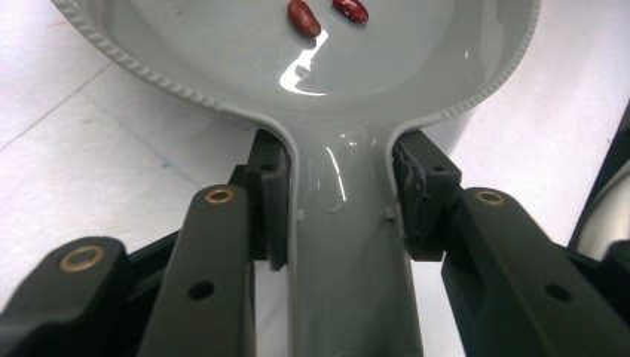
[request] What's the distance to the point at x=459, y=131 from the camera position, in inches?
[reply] about 5.8 in
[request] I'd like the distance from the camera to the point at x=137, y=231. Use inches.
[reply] about 4.3 in
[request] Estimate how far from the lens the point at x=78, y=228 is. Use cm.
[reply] about 10.5 cm
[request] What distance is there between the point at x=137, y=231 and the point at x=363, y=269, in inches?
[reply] about 3.1 in
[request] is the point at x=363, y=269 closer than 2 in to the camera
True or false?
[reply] false
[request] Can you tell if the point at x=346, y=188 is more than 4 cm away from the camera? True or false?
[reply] true
